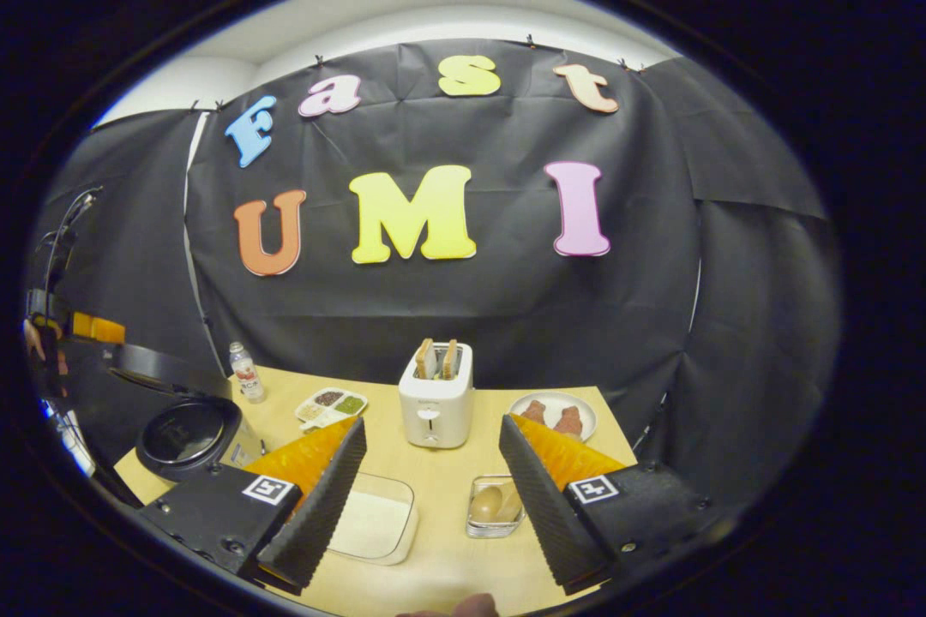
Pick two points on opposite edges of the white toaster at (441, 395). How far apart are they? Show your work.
Actual size ≈ 12.8 cm
Edges: (399, 395), (472, 395)
Apparent size = 472 - 399 = 73 px
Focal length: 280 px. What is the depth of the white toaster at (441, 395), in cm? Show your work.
Depth = focal length * actual size / apparent size = 280 * 12.8 / 73 = 49.1 cm
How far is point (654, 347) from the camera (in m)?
0.687
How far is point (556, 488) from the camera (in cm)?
6.7
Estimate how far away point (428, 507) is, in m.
0.349
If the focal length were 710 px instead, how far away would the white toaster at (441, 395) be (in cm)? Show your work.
Depth = focal length * actual size / apparent size = 710 * 12.8 / 73 = 124.5 cm
